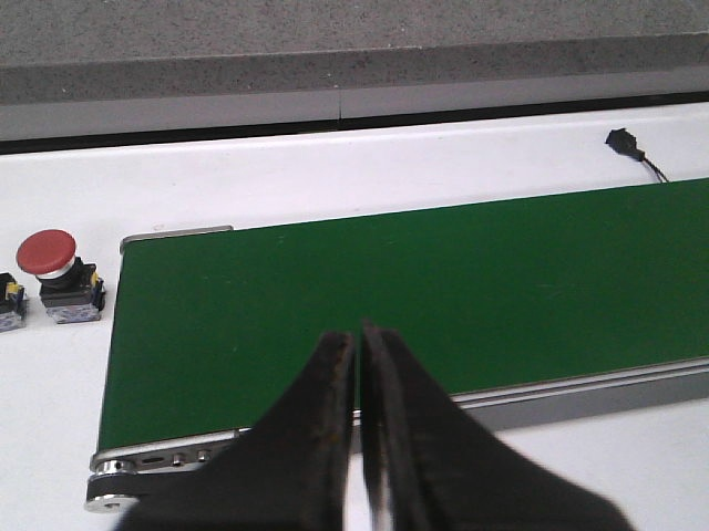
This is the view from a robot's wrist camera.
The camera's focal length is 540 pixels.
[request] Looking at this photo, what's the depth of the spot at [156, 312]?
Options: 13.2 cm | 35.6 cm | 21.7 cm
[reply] 35.6 cm
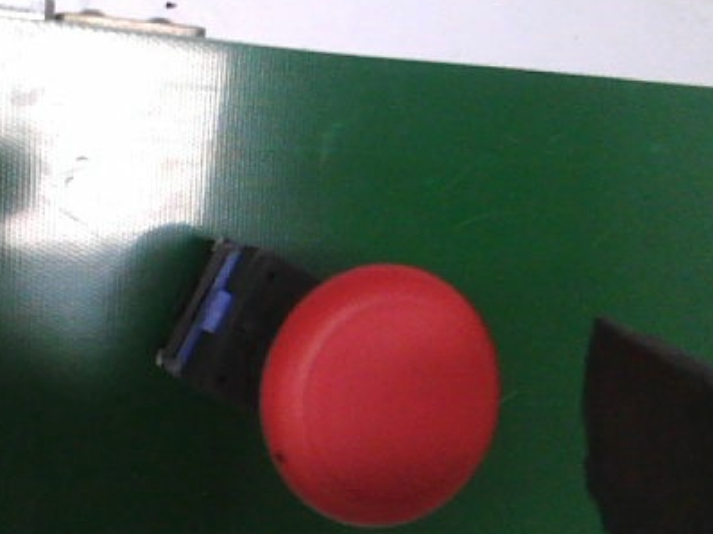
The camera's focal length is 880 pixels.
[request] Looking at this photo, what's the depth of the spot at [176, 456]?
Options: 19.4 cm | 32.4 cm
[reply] 19.4 cm
